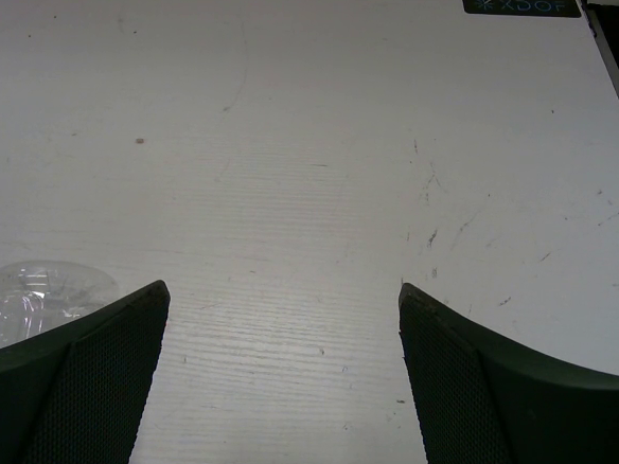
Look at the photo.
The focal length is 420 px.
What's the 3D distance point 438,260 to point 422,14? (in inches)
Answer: 10.5 inches
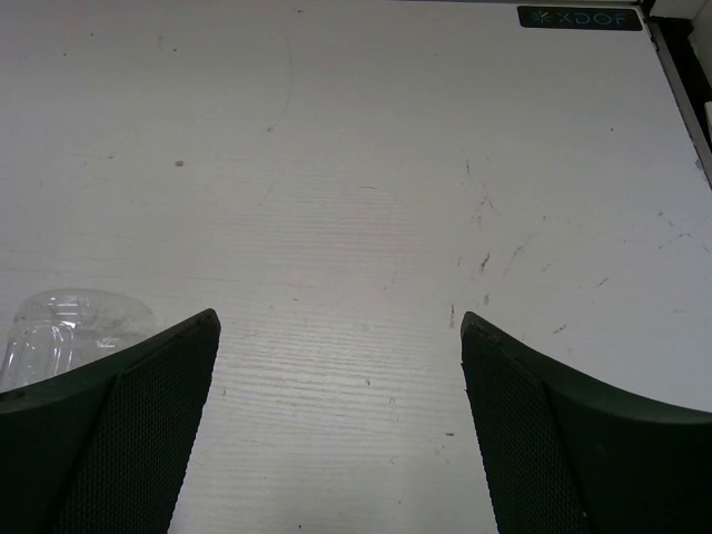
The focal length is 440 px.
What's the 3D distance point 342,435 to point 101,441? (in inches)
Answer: 6.6 inches
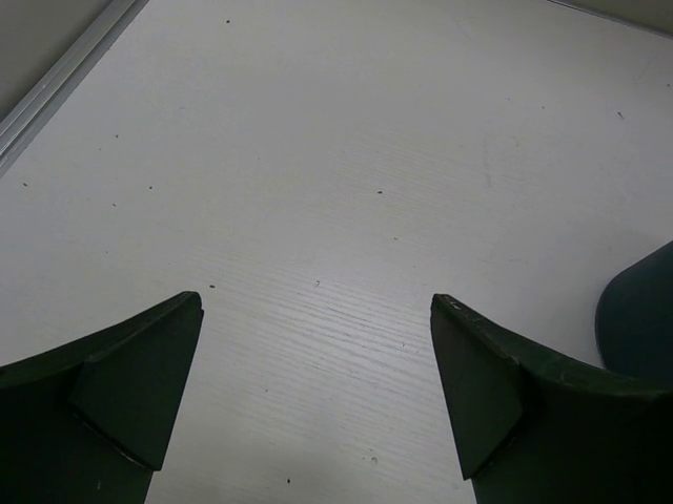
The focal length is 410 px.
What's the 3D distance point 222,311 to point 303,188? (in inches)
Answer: 4.8 inches
